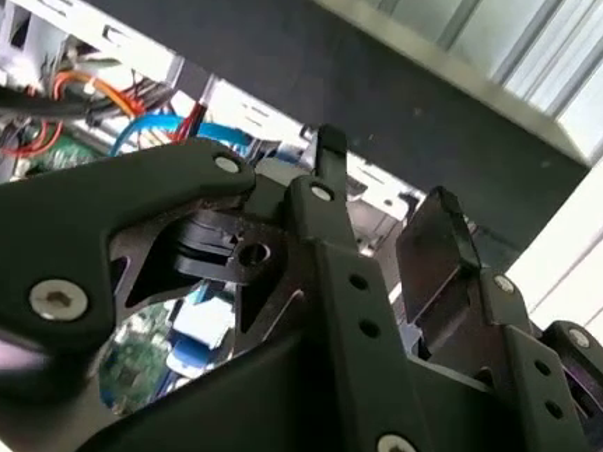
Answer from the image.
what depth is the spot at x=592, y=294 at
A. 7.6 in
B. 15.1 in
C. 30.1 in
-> B
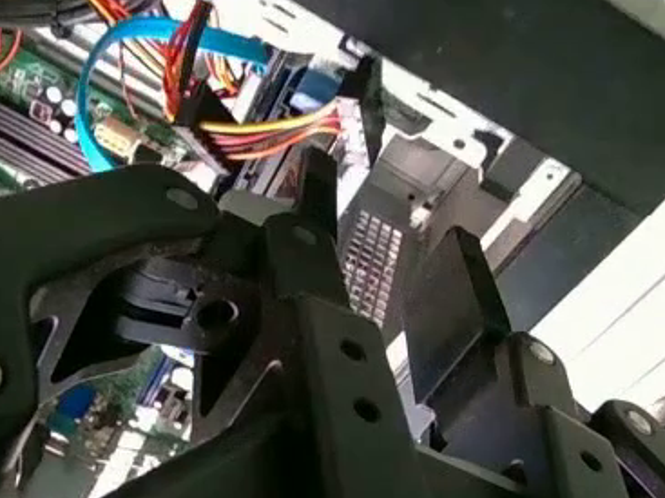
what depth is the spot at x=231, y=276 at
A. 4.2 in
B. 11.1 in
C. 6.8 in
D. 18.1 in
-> A
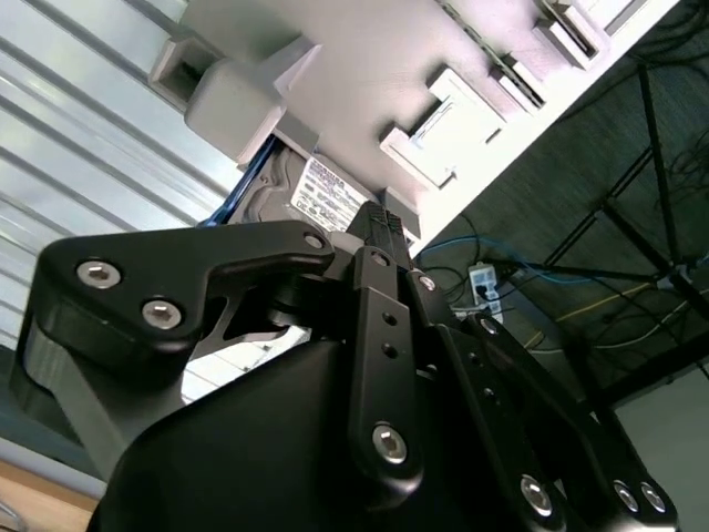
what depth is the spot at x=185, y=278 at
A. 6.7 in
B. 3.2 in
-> B
